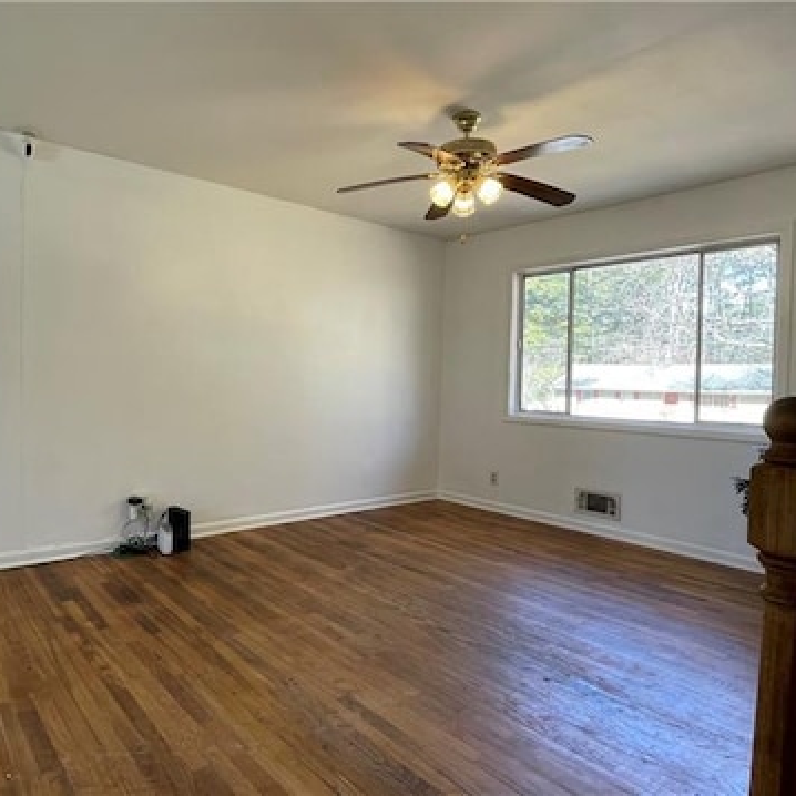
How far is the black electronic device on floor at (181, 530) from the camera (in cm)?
404.7
